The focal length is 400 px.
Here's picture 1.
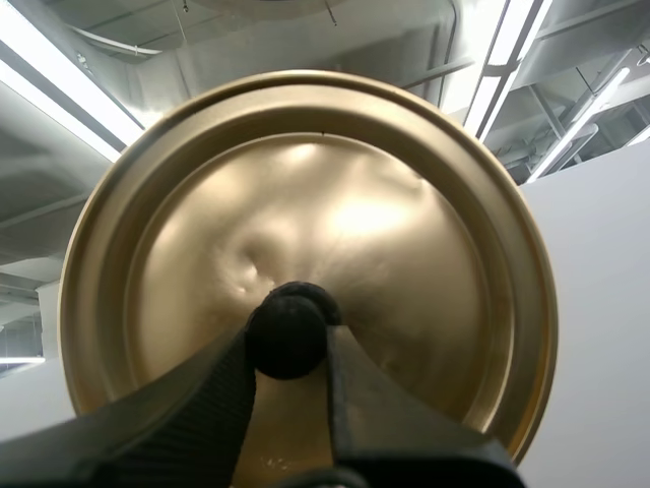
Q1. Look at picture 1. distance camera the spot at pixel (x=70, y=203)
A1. Roughly 2.35 metres.

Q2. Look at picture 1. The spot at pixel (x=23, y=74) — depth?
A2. About 1.39 metres.

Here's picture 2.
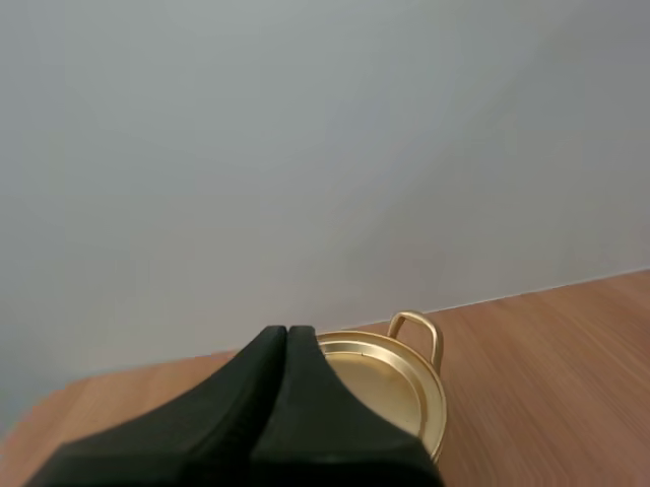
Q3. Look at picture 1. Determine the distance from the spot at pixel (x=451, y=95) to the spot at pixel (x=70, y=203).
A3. Around 2.38 metres, point to point.

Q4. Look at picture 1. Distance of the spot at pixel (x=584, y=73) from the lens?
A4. I'd estimate 3.30 metres.

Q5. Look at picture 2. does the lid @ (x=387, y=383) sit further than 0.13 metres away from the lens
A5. yep

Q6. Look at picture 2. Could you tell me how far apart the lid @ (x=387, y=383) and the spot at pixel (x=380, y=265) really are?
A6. 0.18 metres or so.

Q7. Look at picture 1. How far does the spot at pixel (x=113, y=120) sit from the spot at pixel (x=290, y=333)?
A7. roughly 1.95 metres

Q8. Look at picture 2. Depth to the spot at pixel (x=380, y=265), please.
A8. Close to 0.45 metres.

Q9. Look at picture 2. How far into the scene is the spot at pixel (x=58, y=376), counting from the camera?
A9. Its depth is about 0.48 metres.

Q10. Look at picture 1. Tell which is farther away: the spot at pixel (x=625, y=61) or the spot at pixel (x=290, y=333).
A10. The farther one is the spot at pixel (x=625, y=61).

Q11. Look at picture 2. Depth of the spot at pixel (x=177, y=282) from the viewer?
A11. Maybe 0.44 metres.

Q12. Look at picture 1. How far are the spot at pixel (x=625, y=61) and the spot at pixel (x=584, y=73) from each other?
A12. approx 0.43 metres

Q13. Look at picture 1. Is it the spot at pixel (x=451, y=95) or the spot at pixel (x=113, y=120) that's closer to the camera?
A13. Closer: the spot at pixel (x=113, y=120)

